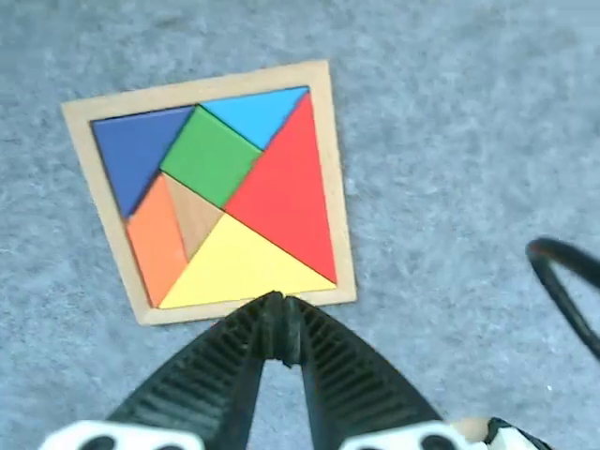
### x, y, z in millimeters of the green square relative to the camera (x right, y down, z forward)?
(-46, -32, 193)

